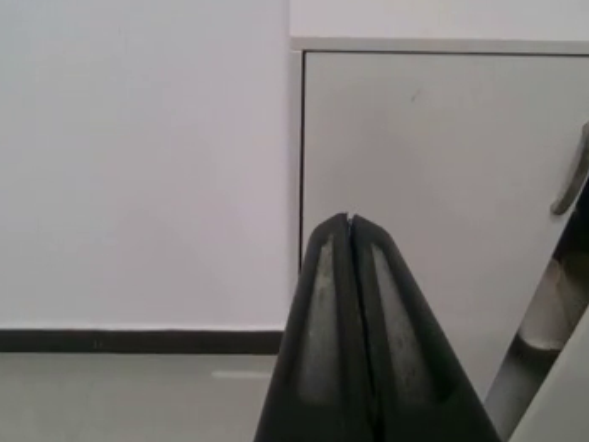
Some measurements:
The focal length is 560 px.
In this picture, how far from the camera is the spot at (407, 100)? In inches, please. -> Close to 18.3 inches.
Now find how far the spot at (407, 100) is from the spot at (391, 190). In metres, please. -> My estimate is 0.093 metres.
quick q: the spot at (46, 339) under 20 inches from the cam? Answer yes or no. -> No
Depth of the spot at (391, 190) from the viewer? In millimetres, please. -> That's 525 millimetres.
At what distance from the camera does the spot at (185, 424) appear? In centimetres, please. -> The spot at (185, 424) sits about 107.0 centimetres away.
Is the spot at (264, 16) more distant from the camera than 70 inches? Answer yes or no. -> No
